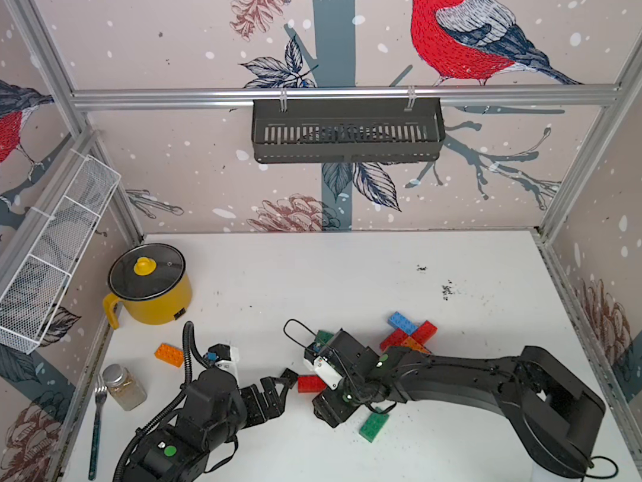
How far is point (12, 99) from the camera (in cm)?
80.7
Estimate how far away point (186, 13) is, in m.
0.86
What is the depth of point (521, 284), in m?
1.11
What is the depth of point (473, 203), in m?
1.21
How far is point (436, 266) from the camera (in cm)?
115.6
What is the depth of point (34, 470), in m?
0.85
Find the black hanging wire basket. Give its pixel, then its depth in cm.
(318, 130), 107.8 cm
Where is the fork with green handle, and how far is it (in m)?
(101, 394), 0.921 m
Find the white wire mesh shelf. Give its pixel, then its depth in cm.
(56, 241), 90.2 cm
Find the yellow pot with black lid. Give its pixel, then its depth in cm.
(151, 283), 98.1 cm
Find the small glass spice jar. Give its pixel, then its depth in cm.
(120, 381), 83.7 cm
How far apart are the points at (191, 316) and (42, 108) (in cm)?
54.7
